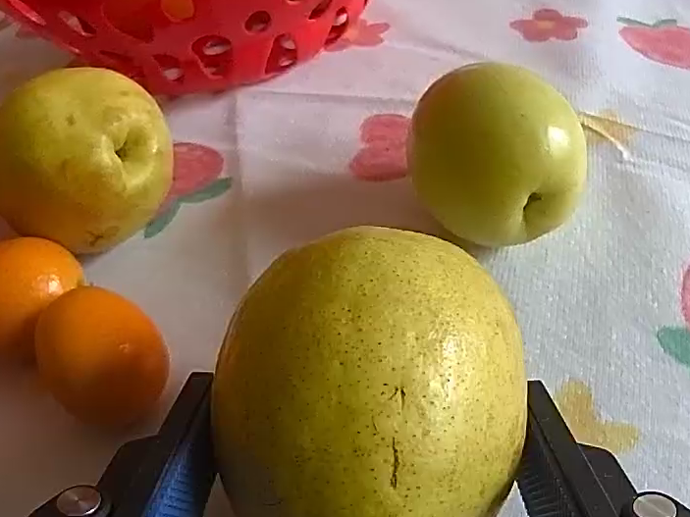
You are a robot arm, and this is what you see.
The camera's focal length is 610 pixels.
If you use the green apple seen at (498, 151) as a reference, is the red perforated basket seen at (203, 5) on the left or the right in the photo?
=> Left.
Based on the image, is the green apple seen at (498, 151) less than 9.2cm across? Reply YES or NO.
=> YES.
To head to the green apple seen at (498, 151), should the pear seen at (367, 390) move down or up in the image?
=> Up.
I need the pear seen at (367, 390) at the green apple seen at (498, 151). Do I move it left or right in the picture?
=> Right.
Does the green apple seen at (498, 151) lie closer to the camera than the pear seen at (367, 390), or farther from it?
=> Farther.
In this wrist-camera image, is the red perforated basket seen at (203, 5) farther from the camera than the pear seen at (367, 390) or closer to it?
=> Farther.
